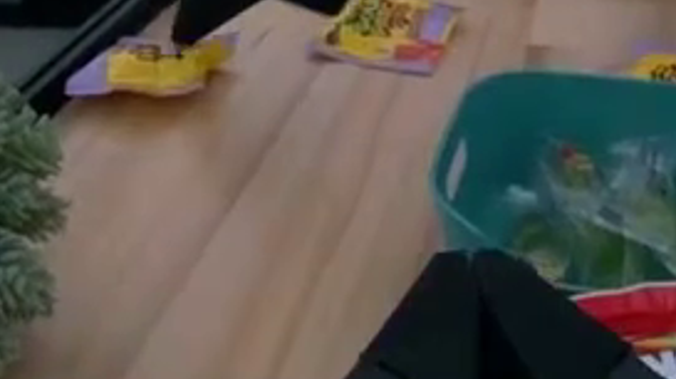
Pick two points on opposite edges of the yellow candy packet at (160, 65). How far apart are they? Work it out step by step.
Real span ≈ 7.7 cm
Opposite edges: (82, 68), (223, 64)
Span in pixels = sqrt((223 - 82)^2 + (68 - 64)^2) = 141 px
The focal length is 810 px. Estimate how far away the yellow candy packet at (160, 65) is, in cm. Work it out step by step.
Distance from the camera = focal length * real span / span in pixels = 810 * 7.7 / 141 = 44.2 cm
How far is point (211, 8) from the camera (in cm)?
40.0
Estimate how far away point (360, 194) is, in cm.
37.2
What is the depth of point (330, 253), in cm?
34.2
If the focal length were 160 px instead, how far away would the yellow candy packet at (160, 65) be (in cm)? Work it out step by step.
Distance from the camera = focal length * real span / span in pixels = 160 * 7.7 / 141 = 8.7 cm
